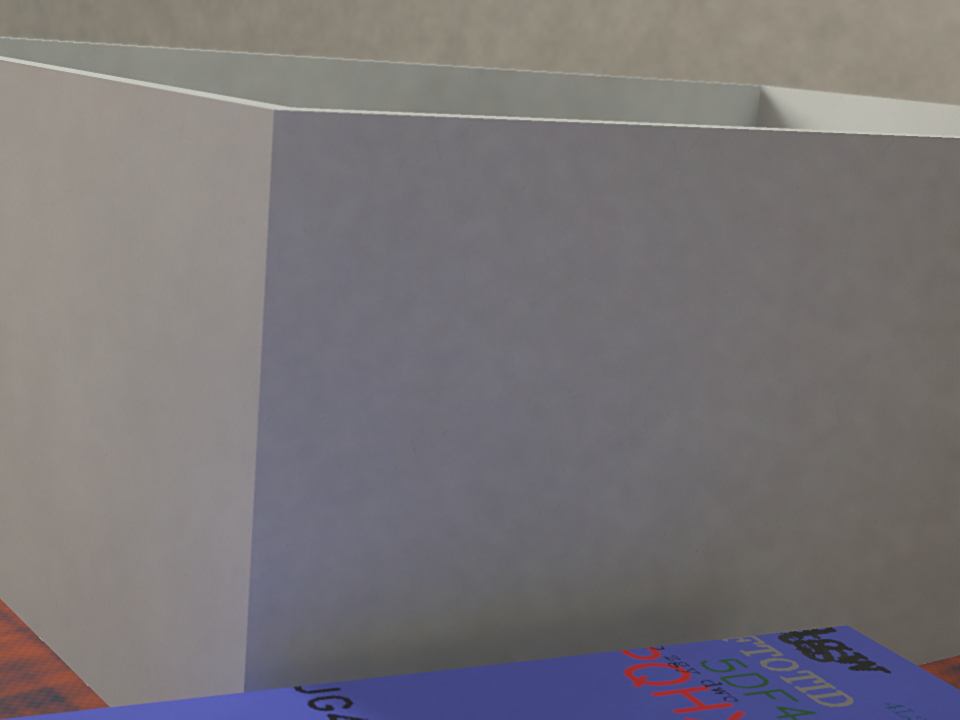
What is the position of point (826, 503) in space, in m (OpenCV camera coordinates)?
(0.073, 0.030, 0.336)

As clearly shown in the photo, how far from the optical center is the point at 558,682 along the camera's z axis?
10.40 inches

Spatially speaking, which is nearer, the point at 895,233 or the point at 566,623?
the point at 566,623

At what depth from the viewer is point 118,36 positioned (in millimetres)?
4414

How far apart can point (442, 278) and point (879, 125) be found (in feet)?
1.392

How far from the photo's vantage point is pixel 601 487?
0.980ft

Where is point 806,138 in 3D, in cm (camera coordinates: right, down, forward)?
(6.3, -4.3, 31.0)

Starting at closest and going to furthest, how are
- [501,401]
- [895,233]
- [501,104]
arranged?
[501,401] < [895,233] < [501,104]

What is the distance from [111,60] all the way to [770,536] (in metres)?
0.304

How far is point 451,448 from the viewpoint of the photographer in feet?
0.908

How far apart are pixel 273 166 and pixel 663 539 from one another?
11.4cm

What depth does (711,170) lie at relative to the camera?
11.72 inches

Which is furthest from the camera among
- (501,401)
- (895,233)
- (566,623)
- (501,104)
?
(501,104)

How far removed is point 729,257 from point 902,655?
114 millimetres

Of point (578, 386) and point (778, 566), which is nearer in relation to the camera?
point (578, 386)

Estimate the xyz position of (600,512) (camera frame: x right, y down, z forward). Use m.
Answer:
(0.023, 0.029, 0.300)

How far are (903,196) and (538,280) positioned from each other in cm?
9.4

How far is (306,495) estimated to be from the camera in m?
0.262

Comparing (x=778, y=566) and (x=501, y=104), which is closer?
(x=778, y=566)

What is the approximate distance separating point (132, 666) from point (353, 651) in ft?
0.171

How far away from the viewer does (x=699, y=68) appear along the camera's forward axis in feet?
11.128

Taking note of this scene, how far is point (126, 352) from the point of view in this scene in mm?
295

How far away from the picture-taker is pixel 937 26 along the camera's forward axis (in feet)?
10.122
